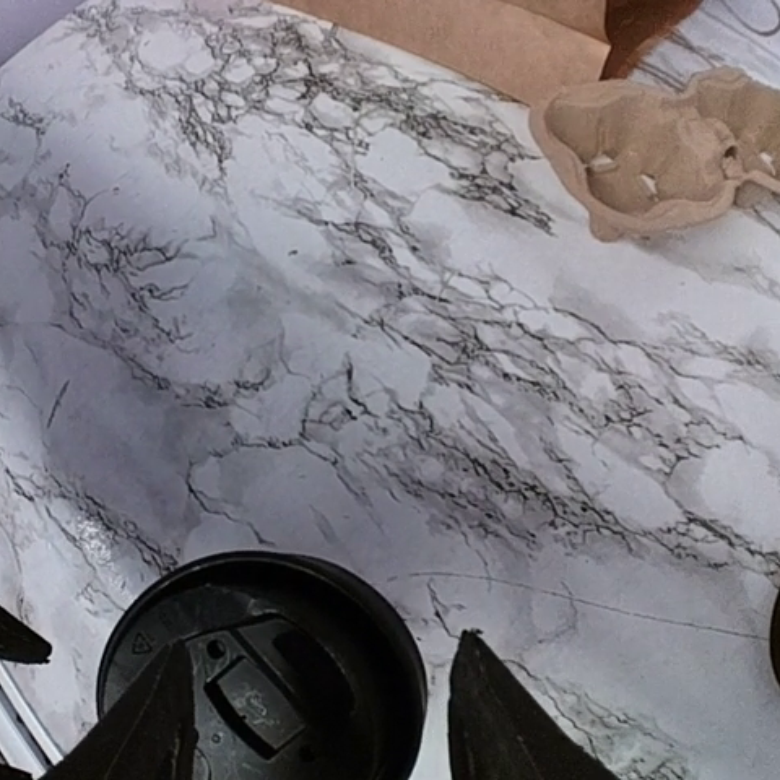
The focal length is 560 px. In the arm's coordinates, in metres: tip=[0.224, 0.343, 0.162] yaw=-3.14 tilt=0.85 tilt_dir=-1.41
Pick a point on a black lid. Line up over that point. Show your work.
Black lid: pixel (304, 658)
Where the gripper would land: (341, 655)
Gap right in the picture ≈ -0.009 m
Gap up in the picture ≈ -0.001 m
Picture right, in the arm's axes = (cos(yaw), sin(yaw)) = (cos(-3.14), sin(-3.14)) = (-1.000, -0.002)
Picture up, in the arm's axes = (-sin(yaw), cos(yaw)) = (0.002, -1.000)
Move = gap right · picture right + gap up · picture up = -0.009 · (-1.000, -0.002) + (-0.001) · (0.002, -1.000) = (0.009, 0.001) m
Goal = tip + move = (0.224, 0.343) + (0.009, 0.001) = (0.233, 0.344) m
Length of the move = √(0.009² + 0.001²) = 0.009 m
Lined up already (within 0.02 m)? 0.009 < 0.02, so yes
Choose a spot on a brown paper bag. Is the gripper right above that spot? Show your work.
Brown paper bag: pixel (525, 47)
Where the gripper would land: (341, 655)
Gap right in the picture ≈ 0.113 m
Gap up in the picture ≈ 0.307 m
Picture right, in the arm's axes = (cos(yaw), sin(yaw)) = (cos(-3.14), sin(-3.14)) = (-1.000, -0.002)
Picture up, in the arm's axes = (-sin(yaw), cos(yaw)) = (0.002, -1.000)
Move = gap right · picture right + gap up · picture up = 0.113 · (-1.000, -0.002) + 0.307 · (0.002, -1.000) = (-0.112, -0.307) m
Goal = tip + move = (0.224, 0.343) + (-0.112, -0.307) = (0.112, 0.036) m
Length of the move = √((-0.112)² + (-0.307)²) = 0.327 m
Lined up (within 0.02 m)? 0.327 ≥ 0.02, so no
